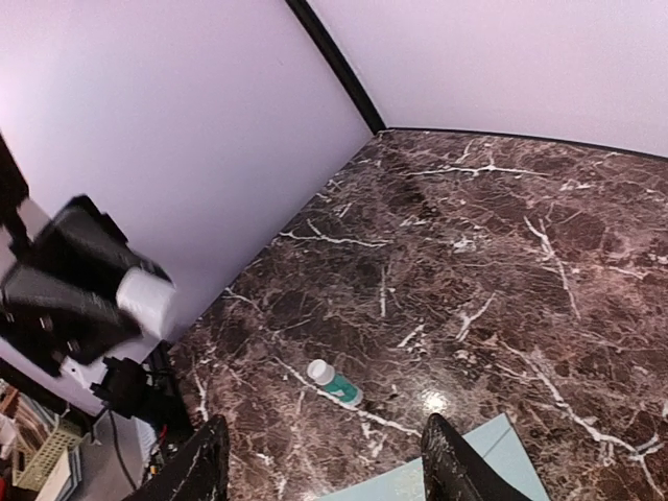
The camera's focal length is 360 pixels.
> Left of the end effector or right of it, where's the envelope near (495, 440)?
A) right B) left
A)
> How far forward along the gripper's axis does the envelope near (495, 440) sit relative to the gripper's fingertips?
A) 10.8 cm B) 16.5 cm
A)
> quick one: wrist camera frame, up or down for the fingers to point at the envelope near (495, 440)
A) up B) down
B)
